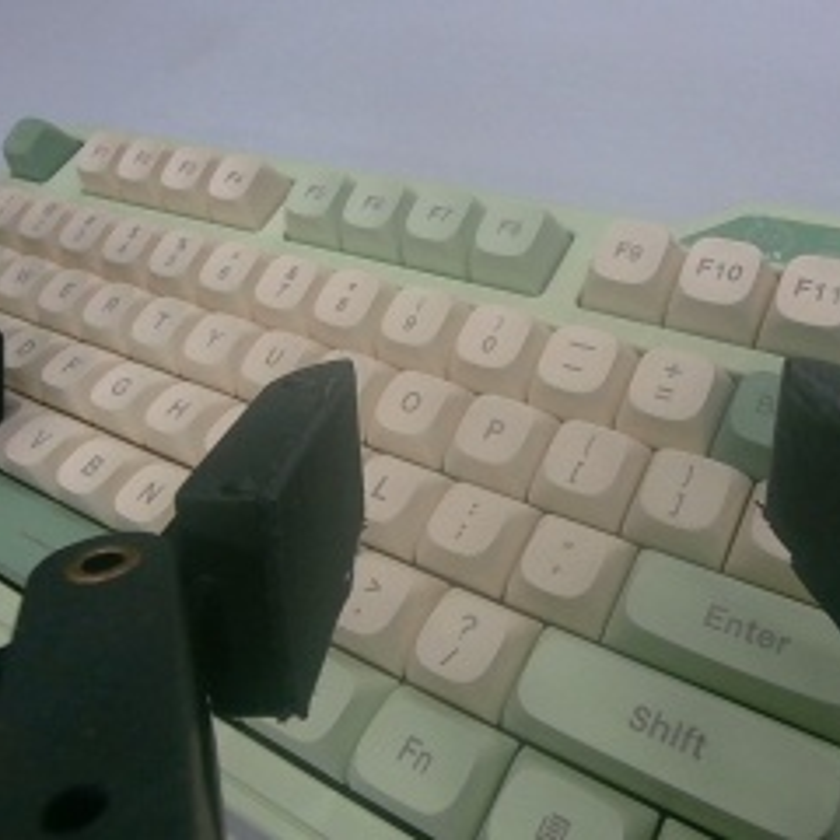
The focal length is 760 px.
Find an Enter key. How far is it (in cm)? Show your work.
Pixel: (712, 628)
Edges: (732, 699), (775, 595)
Apparent span = sqrt((775 - 732)^2 + (699 - 595)^2) = 113 px
Physical span: about 1.7 cm
Distance = focal length * physical span / apparent span = 760 * 1.7 / 113 = 11.4 cm
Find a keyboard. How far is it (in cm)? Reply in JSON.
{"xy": [593, 677], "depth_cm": 11.6}
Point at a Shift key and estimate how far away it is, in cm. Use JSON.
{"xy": [743, 775], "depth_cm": 10.4}
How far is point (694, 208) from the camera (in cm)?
21.9
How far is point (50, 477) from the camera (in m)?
0.164
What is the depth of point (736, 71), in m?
0.254
